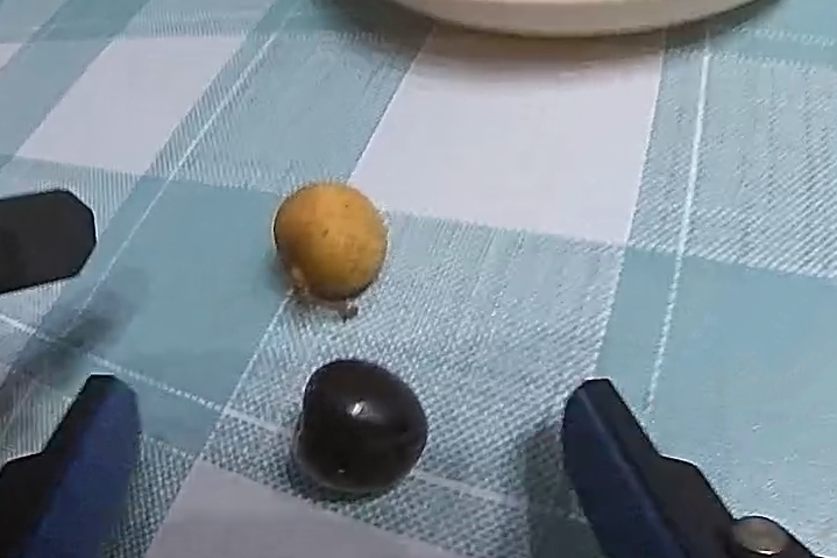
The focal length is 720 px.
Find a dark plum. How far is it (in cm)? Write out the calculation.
Pixel: (359, 428)
Edges: (298, 418), (425, 445)
Apparent size = √((425 − 298)² + (445 − 418)²) = 130 px
Physical size ≈ 2.5 cm
Distance = focal length × physical size ÷ apparent size = 720 × 2.5 ÷ 130 = 13.8 cm
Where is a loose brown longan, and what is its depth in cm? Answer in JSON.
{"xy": [330, 241], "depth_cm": 16.2}
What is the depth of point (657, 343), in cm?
14.2
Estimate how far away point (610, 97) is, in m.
0.192
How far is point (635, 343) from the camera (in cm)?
14.4
